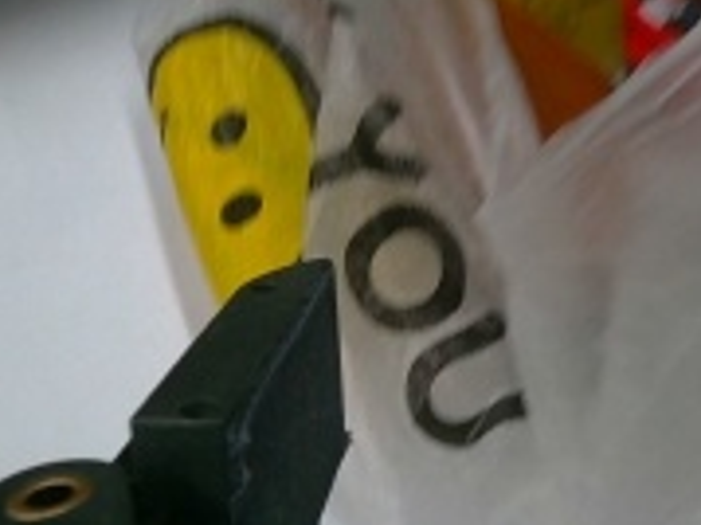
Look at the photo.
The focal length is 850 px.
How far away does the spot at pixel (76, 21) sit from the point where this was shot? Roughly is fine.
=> 37 centimeters
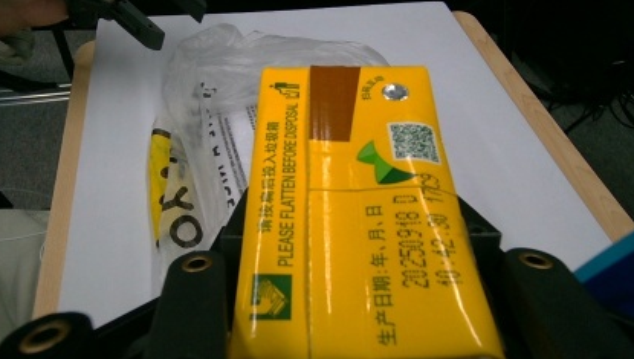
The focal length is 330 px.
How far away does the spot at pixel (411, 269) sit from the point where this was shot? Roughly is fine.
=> 7 centimeters
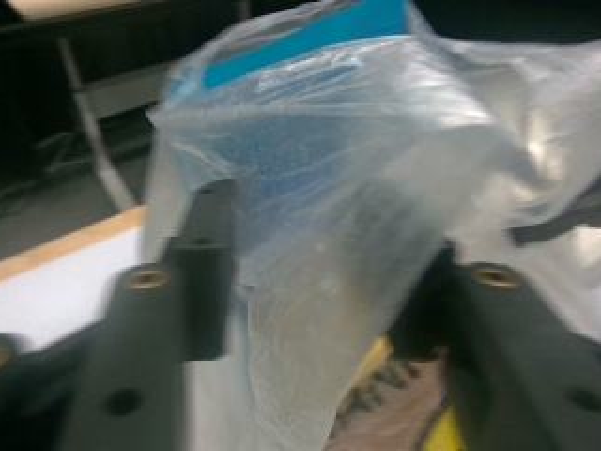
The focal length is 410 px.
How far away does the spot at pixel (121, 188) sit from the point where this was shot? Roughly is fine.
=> 159 centimeters
